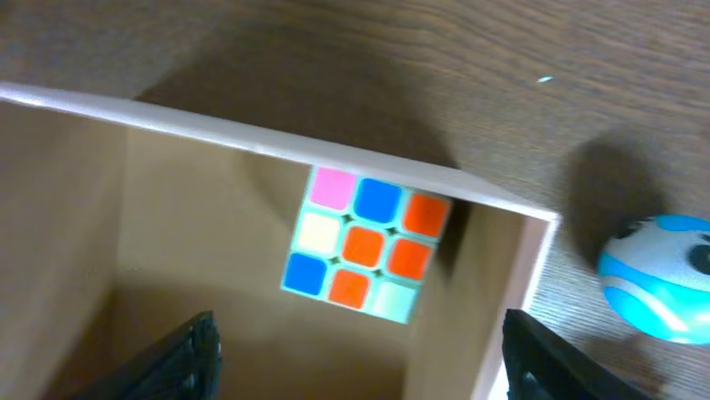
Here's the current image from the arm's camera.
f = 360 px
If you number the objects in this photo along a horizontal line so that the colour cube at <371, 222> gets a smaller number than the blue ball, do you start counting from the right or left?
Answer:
left
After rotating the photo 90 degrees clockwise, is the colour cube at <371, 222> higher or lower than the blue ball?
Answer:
higher
